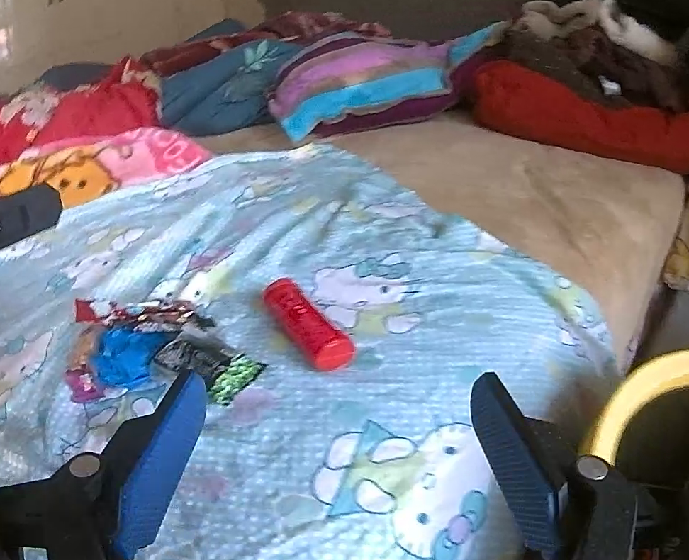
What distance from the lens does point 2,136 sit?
2.012 feet

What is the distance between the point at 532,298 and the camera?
357 mm

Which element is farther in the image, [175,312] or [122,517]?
[175,312]

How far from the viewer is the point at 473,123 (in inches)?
33.61

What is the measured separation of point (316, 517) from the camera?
218 millimetres

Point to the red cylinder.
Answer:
(309, 324)

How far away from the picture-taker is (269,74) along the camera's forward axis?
0.92 m

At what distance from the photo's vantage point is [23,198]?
0.417 ft

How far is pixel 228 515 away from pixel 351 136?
0.71 meters

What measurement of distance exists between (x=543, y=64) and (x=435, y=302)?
0.66 metres

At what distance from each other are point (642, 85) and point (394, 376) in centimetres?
87.0

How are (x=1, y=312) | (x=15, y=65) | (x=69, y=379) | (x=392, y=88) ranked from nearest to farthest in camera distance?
1. (x=69, y=379)
2. (x=1, y=312)
3. (x=392, y=88)
4. (x=15, y=65)

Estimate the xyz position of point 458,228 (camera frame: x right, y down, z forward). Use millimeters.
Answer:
(121, -54, 449)

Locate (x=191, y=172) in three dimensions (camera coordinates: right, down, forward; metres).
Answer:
(-0.230, -0.160, 0.609)

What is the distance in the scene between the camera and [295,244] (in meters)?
0.45

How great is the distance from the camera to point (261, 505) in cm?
22.4

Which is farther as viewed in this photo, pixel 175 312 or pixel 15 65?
pixel 15 65

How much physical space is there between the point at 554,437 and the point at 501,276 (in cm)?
31.0
